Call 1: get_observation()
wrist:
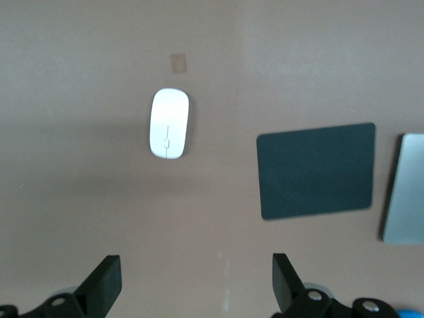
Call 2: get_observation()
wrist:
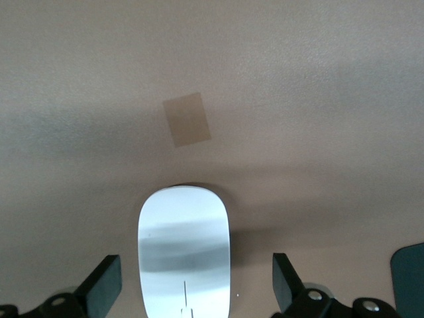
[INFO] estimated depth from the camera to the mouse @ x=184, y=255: 16.2 cm
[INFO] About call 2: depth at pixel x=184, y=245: 16.2 cm
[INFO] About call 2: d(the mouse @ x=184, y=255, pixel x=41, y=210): 10.4 cm
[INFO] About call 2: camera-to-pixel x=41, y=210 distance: 17.4 cm
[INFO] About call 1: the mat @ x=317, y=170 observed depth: 45.6 cm
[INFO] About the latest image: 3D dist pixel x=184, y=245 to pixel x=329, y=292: 12.1 cm
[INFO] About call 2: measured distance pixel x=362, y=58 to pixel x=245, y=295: 18.1 cm
